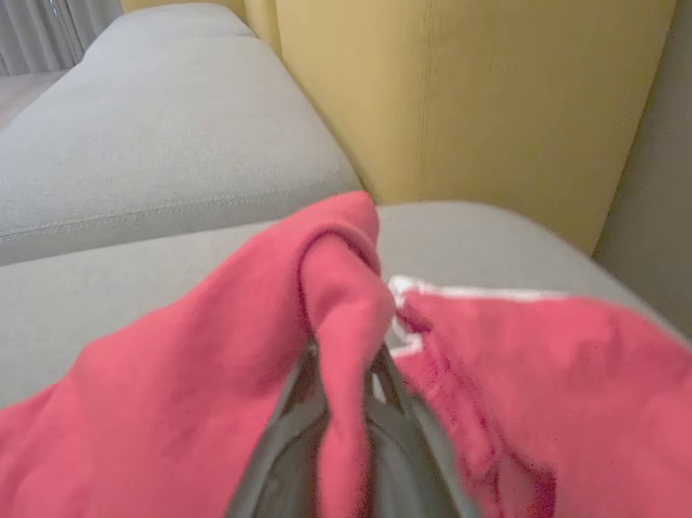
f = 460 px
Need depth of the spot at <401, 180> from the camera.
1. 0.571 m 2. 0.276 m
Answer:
1.
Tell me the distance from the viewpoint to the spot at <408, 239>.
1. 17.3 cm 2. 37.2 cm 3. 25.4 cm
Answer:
2.
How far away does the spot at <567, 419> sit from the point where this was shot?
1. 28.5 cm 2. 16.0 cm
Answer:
2.
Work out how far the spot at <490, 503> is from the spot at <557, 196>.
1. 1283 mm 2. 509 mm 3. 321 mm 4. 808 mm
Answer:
2.
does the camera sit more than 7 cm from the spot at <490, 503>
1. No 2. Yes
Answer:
2.
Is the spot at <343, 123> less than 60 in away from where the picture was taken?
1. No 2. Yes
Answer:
2.
